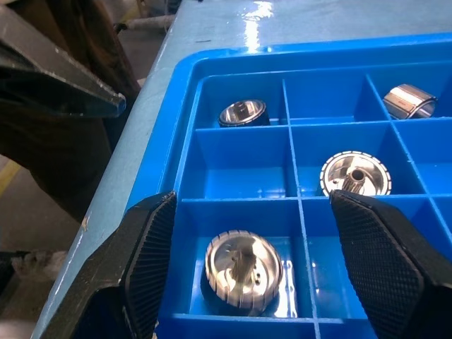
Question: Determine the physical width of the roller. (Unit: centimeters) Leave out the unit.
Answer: 3.6

